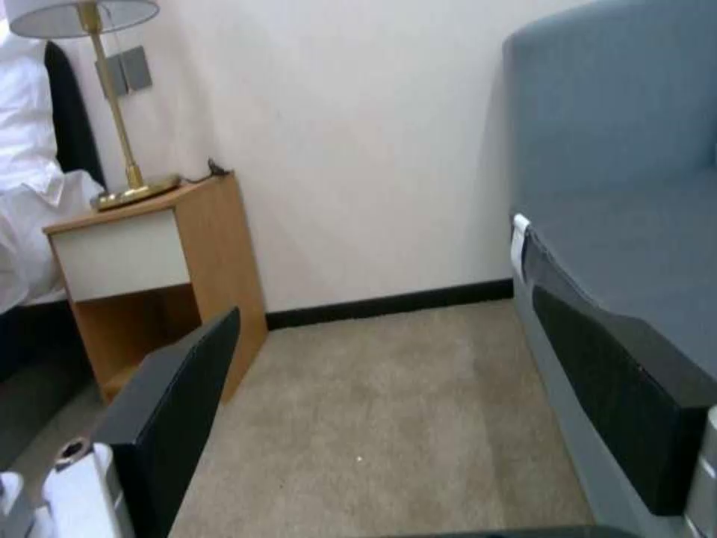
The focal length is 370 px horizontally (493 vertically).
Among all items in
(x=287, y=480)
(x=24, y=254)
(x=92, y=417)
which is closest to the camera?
(x=287, y=480)

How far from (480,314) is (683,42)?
2.127 ft

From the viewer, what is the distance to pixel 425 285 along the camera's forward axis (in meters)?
1.175

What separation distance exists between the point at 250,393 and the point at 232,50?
29.47 inches

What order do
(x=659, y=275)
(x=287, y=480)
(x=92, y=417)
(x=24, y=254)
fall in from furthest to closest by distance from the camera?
1. (x=92, y=417)
2. (x=24, y=254)
3. (x=287, y=480)
4. (x=659, y=275)

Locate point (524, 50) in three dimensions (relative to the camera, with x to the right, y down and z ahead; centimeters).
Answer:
(38.3, -36.9, 83.8)

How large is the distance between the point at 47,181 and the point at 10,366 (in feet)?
1.281

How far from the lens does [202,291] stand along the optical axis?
3.113 ft

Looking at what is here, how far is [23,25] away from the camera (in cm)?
84.6

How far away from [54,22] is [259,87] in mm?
486

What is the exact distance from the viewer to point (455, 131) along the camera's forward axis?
104.1 centimetres

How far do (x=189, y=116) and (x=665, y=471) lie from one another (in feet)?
4.226

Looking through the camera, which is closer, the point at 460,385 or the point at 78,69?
the point at 460,385

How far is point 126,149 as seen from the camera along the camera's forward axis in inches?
39.31

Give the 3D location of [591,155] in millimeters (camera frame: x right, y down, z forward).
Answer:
(533, -187, 831)

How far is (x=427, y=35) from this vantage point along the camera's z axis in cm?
98.7

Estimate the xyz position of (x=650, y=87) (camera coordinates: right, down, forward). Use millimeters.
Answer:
(627, -283, 778)

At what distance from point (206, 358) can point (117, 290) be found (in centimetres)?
103.1

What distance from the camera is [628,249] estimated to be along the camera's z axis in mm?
509

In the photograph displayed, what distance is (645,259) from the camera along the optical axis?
1.564 feet

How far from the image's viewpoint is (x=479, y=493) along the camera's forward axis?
638 millimetres

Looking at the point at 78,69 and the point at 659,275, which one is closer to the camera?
the point at 659,275
